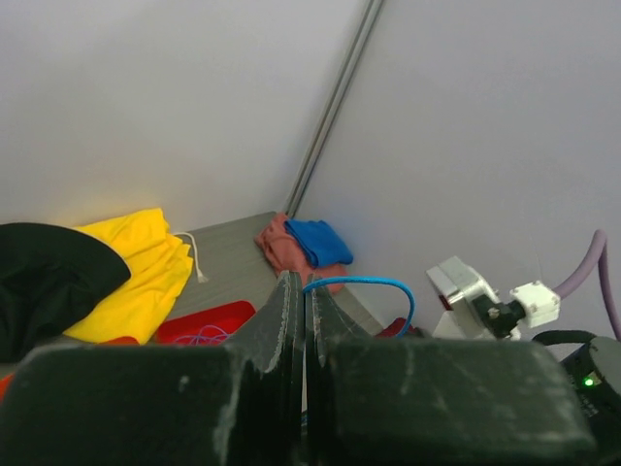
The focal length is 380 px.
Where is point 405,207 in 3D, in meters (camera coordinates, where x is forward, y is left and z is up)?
(0.844, -0.207, 0.061)

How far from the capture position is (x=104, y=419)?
0.030 meters

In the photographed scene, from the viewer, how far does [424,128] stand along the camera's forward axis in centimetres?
77.6

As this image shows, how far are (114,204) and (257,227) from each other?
1.222 ft

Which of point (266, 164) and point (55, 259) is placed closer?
point (55, 259)

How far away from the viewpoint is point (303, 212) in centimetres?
108.8

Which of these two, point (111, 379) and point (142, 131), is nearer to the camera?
point (111, 379)

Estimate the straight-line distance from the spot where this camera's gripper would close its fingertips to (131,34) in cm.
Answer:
56.5

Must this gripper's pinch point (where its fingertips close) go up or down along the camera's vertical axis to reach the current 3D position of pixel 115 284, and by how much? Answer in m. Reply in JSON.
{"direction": "down", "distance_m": 0.068}

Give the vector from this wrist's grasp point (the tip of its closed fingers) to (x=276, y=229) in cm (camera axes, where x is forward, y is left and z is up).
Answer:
(77.3, 8.2, 3.1)

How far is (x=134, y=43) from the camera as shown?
21.87 inches

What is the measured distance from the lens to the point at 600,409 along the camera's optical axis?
208 millimetres

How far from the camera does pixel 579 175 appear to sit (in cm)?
60.3

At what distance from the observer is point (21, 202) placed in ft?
1.982

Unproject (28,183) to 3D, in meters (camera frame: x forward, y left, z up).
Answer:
(0.593, 0.445, 0.080)

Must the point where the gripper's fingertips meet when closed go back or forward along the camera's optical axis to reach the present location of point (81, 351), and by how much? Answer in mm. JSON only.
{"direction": "back", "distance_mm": 116}

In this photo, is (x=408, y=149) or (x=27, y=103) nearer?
(x=27, y=103)

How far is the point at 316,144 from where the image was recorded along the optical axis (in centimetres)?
96.9

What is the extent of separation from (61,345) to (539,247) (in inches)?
32.52

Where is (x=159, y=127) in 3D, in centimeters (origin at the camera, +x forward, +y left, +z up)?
(67.6, 27.1, 19.1)

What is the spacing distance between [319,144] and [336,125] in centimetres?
6.3

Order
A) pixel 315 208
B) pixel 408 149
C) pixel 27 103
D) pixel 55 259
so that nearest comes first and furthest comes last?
pixel 27 103
pixel 55 259
pixel 408 149
pixel 315 208

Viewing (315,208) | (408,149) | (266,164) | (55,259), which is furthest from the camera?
(315,208)

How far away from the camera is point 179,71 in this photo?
63.0cm

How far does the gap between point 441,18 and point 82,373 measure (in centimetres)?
83.3

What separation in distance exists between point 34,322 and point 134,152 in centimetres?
31.5

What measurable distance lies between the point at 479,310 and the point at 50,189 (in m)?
0.675
